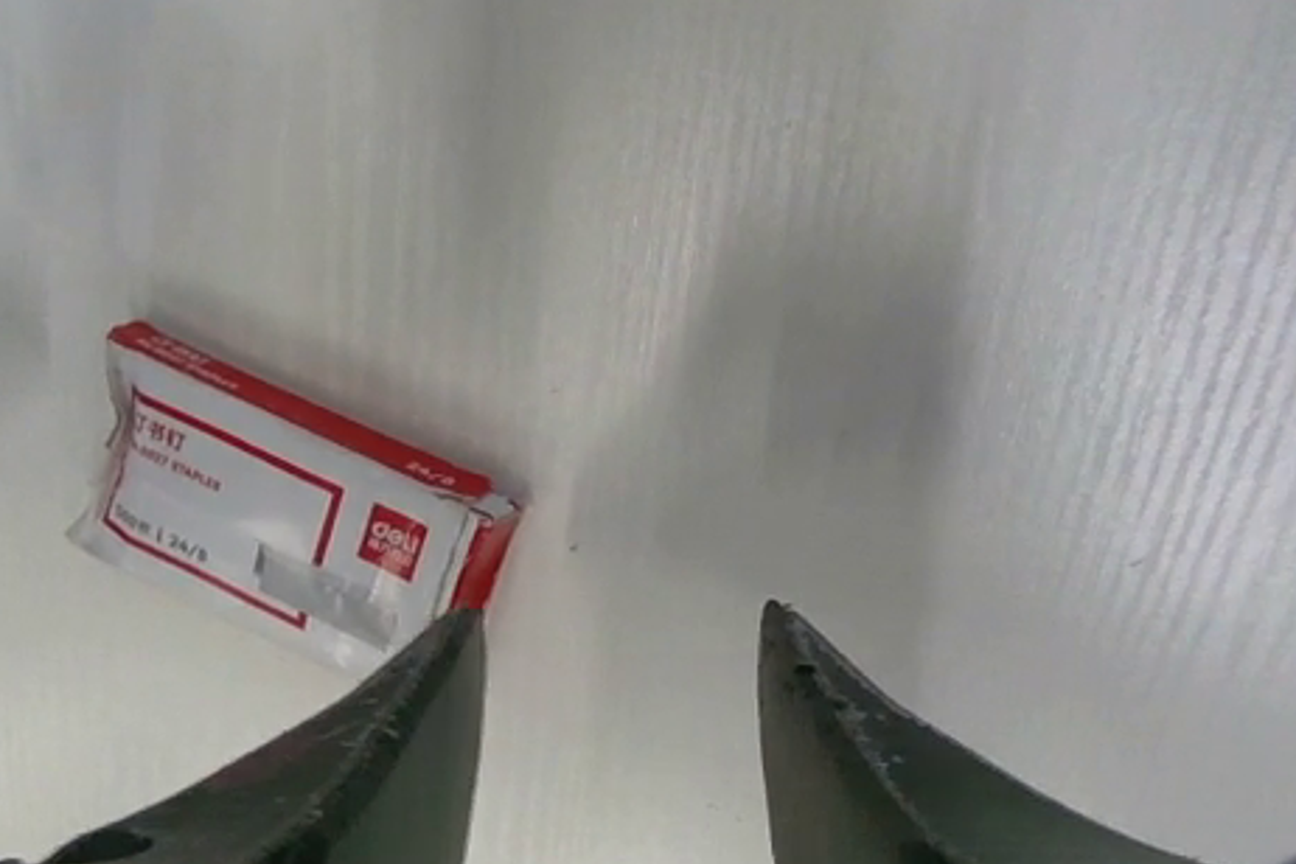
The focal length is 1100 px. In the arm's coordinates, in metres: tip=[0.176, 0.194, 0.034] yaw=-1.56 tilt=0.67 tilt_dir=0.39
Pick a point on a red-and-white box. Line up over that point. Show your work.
Red-and-white box: pixel (251, 500)
Spot straight below the gripper: (668, 571)
Gap right in the image ≈ -0.068 m
Gap up in the image ≈ 0.008 m
Image right, in the arm's axes = (cos(yaw), sin(yaw)) = (cos(-1.56), sin(-1.56)) = (0.011, -1.000)
Image up, in the arm's axes = (-sin(yaw), cos(yaw)) = (1.000, 0.011)
Move = gap right × image right + gap up × image up = -0.068 × (0.011, -1.000) + 0.008 × (1.000, 0.011) = (0.007, 0.068) m
New position = tip + move = (0.176, 0.194) + (0.007, 0.068) = (0.183, 0.262) m
Distance to move = √(0.007² + 0.068²) = 0.068 m
Lined up to begin with (within 0.02 m)? 0.068 ≥ 0.02, so no
